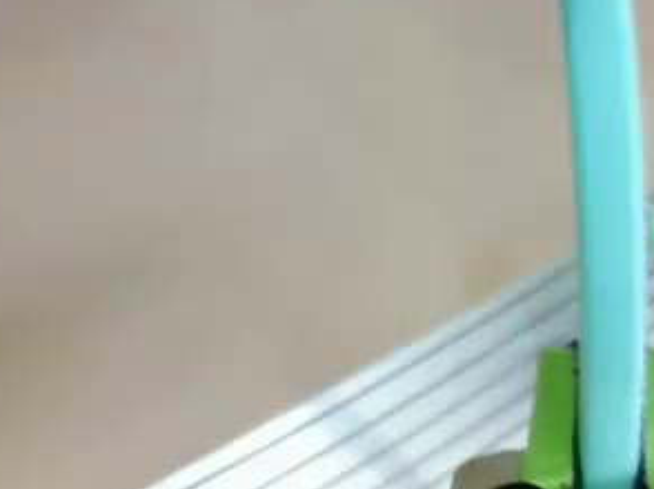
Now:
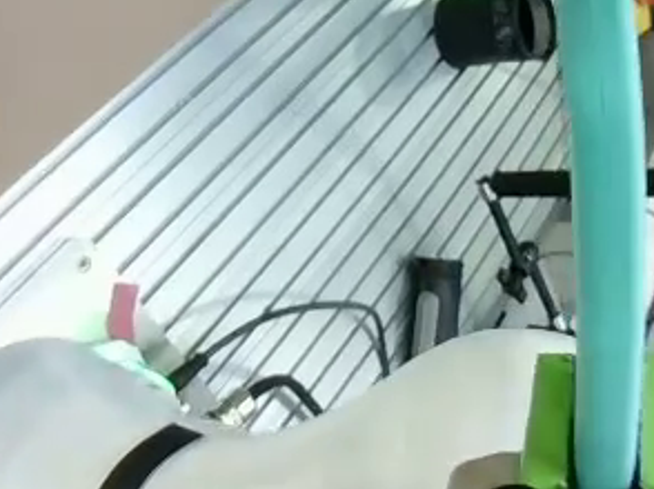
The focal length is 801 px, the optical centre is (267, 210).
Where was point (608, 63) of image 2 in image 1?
moved
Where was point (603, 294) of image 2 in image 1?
moved
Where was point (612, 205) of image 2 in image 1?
moved
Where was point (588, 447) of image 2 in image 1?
on the gripper
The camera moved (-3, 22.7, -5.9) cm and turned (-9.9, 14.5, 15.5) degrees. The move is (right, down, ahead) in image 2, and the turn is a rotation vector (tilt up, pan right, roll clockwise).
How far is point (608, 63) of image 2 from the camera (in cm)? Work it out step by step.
Match in image 1: it moved, so can't triangulate
Estimated depth ≈ 10.6 cm
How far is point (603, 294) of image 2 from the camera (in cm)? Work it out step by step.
Match in image 1: it moved, so can't triangulate
Estimated depth ≈ 10.9 cm
